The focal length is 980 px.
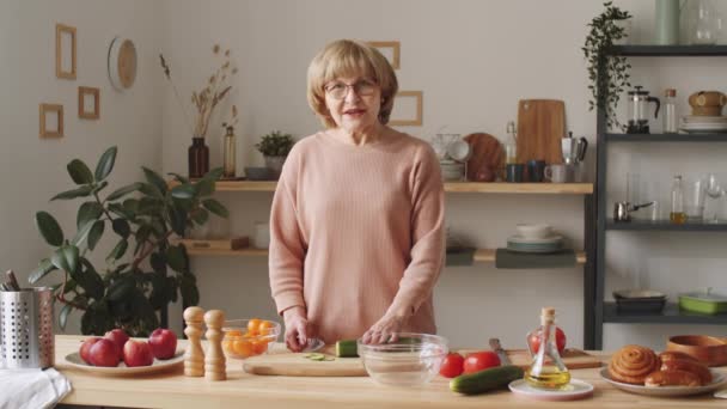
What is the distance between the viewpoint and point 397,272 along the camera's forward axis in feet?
7.86

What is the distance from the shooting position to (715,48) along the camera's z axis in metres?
4.34

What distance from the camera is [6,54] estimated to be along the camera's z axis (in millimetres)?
3619

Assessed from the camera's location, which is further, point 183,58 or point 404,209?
point 183,58

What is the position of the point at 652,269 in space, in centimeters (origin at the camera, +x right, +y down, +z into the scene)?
(137, 31, 465)

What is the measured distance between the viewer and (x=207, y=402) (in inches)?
76.8

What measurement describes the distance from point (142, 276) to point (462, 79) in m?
1.79

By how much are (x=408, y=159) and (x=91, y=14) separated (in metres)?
2.36

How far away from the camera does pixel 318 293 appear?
2.43 metres

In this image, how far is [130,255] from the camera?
15.5ft

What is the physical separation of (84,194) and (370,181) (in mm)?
1768

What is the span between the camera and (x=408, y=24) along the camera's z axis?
4.75m

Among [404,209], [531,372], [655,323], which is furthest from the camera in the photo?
[655,323]

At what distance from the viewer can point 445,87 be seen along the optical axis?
15.5 feet

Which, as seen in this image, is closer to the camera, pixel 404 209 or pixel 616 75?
pixel 404 209

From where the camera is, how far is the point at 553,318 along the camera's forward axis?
1905 millimetres

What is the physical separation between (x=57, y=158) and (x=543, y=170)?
2.16 m

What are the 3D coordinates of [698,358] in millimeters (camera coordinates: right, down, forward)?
(745, 341, 2176)

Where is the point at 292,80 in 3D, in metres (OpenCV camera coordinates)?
(-0.35, -0.62, 4.87)

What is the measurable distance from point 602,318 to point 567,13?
1.44 m

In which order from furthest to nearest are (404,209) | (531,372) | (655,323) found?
(655,323)
(404,209)
(531,372)

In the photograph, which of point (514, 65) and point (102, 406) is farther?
point (514, 65)

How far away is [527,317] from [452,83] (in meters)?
1.19
